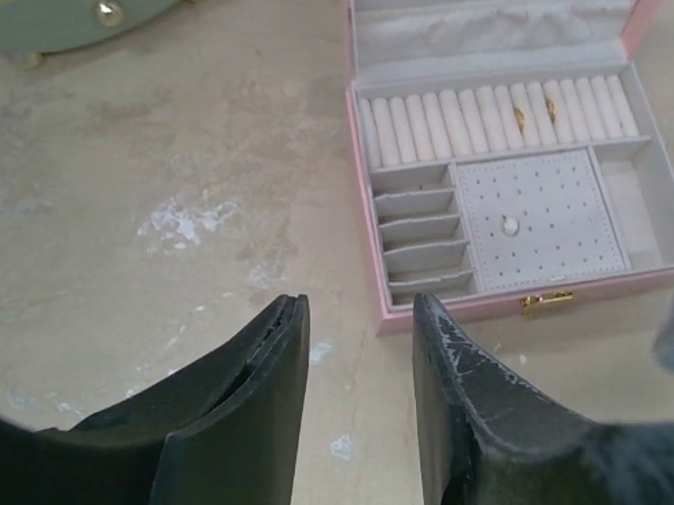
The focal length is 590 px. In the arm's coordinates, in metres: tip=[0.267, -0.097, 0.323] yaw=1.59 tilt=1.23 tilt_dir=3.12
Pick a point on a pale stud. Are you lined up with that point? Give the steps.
Pale stud: at (509, 225)
Spot straight below the gripper: (337, 405)
Gap right in the picture ≈ 0.114 m
Gap up in the picture ≈ 0.113 m
Picture right, in the arm's axes = (cos(yaw), sin(yaw)) = (cos(1.59), sin(1.59)) = (-0.019, 1.000)
Picture up, in the arm's axes = (-sin(yaw), cos(yaw)) = (-1.000, -0.019)
Move = gap right × picture right + gap up × picture up = 0.114 × (-0.019, 1.000) + 0.113 × (-1.000, -0.019) = (-0.115, 0.112) m
Goal = tip + move = (0.267, -0.097) + (-0.115, 0.112) = (0.152, 0.015) m
Distance to move = √((-0.115)² + 0.112²) = 0.161 m
Lined up (within 0.02 m)? 0.161 ≥ 0.02, so no
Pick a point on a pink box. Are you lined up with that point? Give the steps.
Pink box: at (515, 305)
Spot straight below the gripper: (337, 405)
Gap right in the picture ≈ 0.123 m
Gap up in the picture ≈ 0.065 m
Picture right, in the arm's axes = (cos(yaw), sin(yaw)) = (cos(1.59), sin(1.59)) = (-0.019, 1.000)
Picture up, in the arm's axes = (-sin(yaw), cos(yaw)) = (-1.000, -0.019)
Move = gap right × picture right + gap up × picture up = 0.123 × (-0.019, 1.000) + 0.065 × (-1.000, -0.019) = (-0.067, 0.122) m
Goal = tip + move = (0.267, -0.097) + (-0.067, 0.122) = (0.200, 0.025) m
Distance to move = √((-0.067)² + 0.122²) = 0.139 m
Lined up (within 0.02 m)? 0.139 ≥ 0.02, so no
